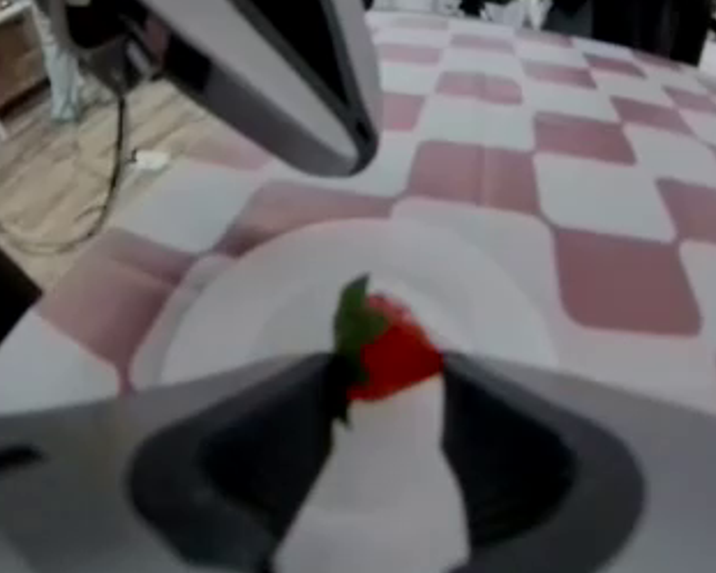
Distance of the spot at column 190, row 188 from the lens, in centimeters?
21.2 centimeters
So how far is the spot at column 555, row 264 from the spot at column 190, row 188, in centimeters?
22.6 centimeters
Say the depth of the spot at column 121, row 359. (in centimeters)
15.2 centimeters
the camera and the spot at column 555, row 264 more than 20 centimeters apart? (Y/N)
N
